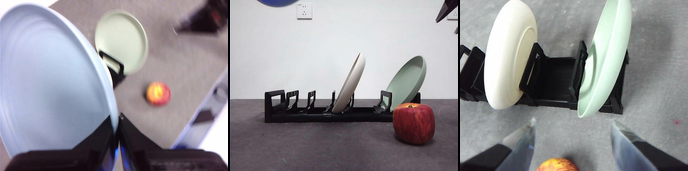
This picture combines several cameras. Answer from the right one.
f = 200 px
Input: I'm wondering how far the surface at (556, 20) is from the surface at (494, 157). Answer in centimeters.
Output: 48.1 centimeters
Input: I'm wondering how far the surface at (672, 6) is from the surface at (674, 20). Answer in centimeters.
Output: 3.7 centimeters
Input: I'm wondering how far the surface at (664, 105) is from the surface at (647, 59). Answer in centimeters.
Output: 9.7 centimeters
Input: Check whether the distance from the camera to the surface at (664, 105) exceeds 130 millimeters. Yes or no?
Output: yes
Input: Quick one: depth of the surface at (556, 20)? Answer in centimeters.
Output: 52.0 centimeters
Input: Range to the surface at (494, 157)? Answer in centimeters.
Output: 8.2 centimeters
